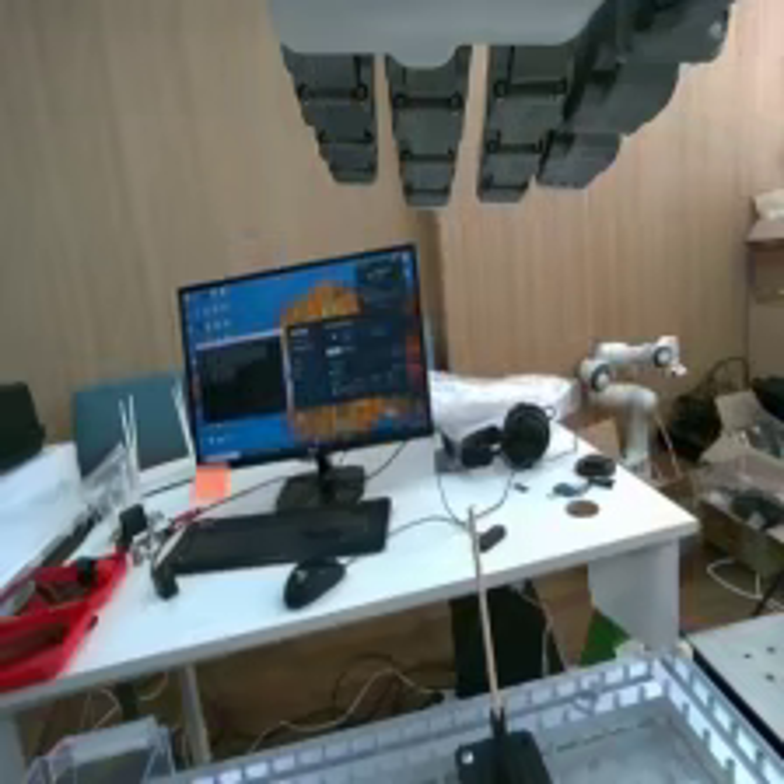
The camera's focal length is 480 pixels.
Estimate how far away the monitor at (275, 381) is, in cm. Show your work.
Actual size ~ 52.7 cm
Opposite edges: (191, 390), (424, 366)
Apparent size = sqrt((424 - 191)**2 + (390 - 366)**2) = 234 px
Distance from the camera = focal length * actual size / apparent size = 480 * 52.7 / 234 = 108.1 cm
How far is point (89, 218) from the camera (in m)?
2.600
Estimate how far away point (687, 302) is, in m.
2.851
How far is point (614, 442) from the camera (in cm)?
224.4
